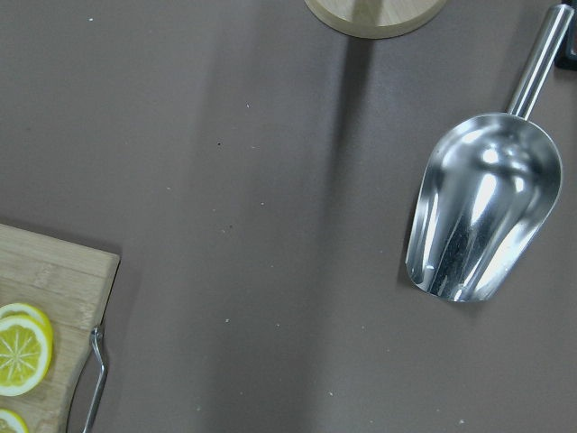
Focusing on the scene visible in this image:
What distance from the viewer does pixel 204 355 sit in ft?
1.14

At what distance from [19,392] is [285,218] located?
24.9 cm

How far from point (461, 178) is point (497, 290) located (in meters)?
0.10

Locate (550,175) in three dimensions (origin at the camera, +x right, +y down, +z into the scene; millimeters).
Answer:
(196, -30, 312)

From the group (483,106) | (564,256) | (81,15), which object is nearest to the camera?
(564,256)

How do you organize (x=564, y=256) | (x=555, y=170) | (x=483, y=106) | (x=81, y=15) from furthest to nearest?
1. (x=81, y=15)
2. (x=483, y=106)
3. (x=564, y=256)
4. (x=555, y=170)

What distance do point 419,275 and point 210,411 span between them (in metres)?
0.20

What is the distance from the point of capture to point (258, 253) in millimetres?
358

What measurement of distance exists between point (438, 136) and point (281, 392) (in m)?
0.25

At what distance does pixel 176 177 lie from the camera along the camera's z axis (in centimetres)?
37.5

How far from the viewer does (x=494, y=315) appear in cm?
33.7

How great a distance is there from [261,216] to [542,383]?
262 millimetres

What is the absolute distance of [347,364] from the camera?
13.34 inches

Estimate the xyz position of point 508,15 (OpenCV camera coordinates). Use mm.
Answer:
(198, -181, 377)

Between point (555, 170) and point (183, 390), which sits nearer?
point (555, 170)

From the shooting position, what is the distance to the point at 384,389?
33.4 centimetres

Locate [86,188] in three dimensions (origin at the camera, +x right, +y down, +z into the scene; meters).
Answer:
(-0.185, -0.025, 0.379)

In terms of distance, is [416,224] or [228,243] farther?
[228,243]

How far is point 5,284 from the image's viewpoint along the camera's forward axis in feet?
1.16

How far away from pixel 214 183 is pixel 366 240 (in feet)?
0.47

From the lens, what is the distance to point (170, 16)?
15.79 inches

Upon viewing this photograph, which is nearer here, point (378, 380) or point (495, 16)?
point (378, 380)

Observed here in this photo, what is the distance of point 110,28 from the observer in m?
0.40
